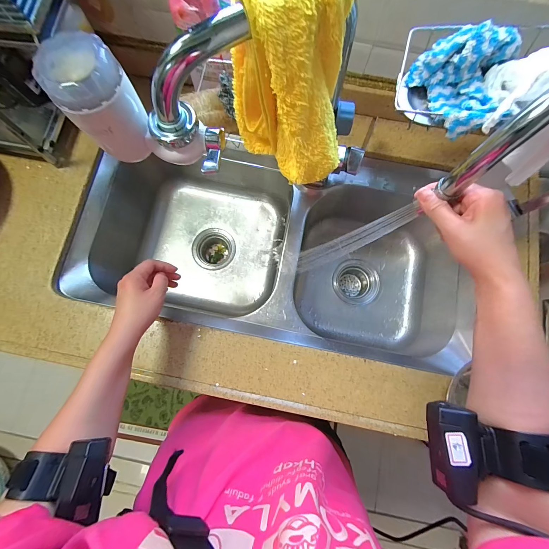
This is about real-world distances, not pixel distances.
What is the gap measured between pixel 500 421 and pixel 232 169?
641 mm

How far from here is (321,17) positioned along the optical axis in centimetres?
22.7

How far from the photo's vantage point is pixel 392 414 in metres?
0.420

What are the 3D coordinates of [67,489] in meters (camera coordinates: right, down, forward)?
(-0.180, 0.187, 0.238)

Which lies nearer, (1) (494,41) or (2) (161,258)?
(1) (494,41)

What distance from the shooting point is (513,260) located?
0.240 m

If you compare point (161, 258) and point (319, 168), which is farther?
point (161, 258)

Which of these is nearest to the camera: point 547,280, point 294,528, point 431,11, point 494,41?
point 294,528

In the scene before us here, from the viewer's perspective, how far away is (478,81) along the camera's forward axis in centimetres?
30.0

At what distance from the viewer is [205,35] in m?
0.221

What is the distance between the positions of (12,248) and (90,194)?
0.155 meters

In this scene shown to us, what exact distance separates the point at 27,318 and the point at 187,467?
364 millimetres

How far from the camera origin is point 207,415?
1.485 ft

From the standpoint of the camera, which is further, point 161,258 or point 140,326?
point 161,258

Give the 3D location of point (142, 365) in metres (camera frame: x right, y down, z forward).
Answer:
(-0.208, 0.144, 0.432)

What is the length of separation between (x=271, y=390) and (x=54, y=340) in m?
0.359

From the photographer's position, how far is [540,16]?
34.4 cm

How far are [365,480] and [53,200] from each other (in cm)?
136.2

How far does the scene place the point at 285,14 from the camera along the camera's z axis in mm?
208

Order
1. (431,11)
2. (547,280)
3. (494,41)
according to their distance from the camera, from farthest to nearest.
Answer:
1. (547,280)
2. (431,11)
3. (494,41)

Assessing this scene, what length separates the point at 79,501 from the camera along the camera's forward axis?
0.770 ft

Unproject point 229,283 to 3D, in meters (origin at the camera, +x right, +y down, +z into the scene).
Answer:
(-0.110, 0.023, 0.673)

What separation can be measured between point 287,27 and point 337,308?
20.46 inches
